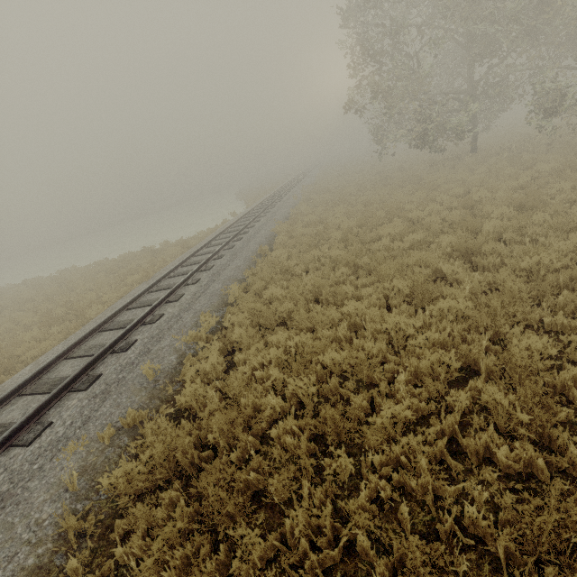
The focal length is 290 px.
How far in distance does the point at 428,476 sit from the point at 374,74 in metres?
19.8

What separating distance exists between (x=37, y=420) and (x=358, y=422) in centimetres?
583

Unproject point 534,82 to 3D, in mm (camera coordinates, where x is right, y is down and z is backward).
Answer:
(11583, -9712, -13602)

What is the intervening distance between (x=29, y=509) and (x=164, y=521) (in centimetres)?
189

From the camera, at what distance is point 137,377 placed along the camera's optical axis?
613cm

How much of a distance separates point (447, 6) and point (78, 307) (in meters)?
22.1

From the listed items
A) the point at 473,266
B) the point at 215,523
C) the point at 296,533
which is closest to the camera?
the point at 296,533

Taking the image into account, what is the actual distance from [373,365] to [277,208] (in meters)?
17.3

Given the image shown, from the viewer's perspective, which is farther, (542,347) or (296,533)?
(542,347)

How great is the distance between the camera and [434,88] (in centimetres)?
2261

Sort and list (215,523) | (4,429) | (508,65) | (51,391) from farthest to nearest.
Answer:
(508,65), (51,391), (4,429), (215,523)

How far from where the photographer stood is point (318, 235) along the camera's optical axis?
12250 mm

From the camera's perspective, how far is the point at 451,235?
8016 mm

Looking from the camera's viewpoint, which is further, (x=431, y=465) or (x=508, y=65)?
(x=508, y=65)

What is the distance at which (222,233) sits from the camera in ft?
55.9

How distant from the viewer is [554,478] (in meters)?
3.11

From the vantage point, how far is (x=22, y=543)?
354 centimetres

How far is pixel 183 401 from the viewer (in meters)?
4.97

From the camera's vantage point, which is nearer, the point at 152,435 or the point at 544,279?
the point at 152,435

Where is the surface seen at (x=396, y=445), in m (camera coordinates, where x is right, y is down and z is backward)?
(1.45, 2.12, -3.88)
